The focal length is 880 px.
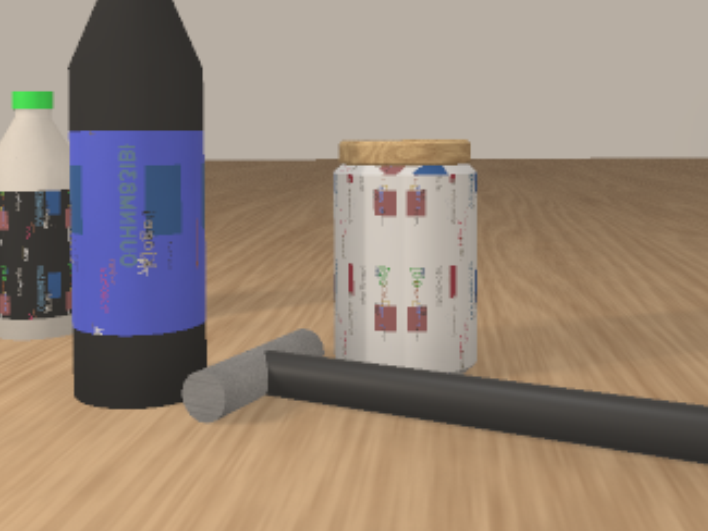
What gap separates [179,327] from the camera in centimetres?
48.5

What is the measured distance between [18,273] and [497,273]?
0.500 meters

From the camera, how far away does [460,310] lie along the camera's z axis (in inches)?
21.05

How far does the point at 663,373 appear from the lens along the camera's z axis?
0.560 metres

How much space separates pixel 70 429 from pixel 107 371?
41 millimetres

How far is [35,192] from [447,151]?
0.302 m

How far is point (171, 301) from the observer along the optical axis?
479mm

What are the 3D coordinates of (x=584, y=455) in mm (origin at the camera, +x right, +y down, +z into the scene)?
(104, 85, 421)

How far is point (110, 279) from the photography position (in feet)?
1.540

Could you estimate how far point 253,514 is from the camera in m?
0.354

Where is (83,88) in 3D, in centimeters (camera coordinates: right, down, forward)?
(-14.6, -9.5, 46.0)

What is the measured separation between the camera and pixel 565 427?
16.69 inches

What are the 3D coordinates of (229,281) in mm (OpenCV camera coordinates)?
(-125, 16, 883)

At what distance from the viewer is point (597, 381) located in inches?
21.25

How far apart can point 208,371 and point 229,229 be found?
0.914 meters

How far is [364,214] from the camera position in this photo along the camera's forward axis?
1.711 feet
